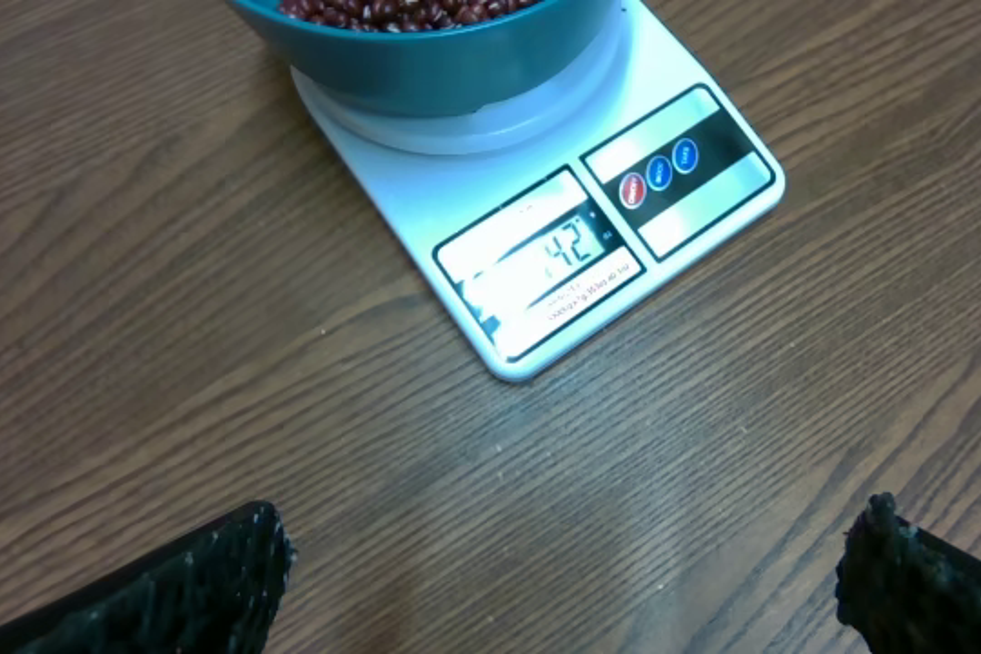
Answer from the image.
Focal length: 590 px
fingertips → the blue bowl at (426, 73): 6 inches.
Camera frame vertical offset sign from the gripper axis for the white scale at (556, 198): Up.
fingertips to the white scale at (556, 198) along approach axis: 7 inches.
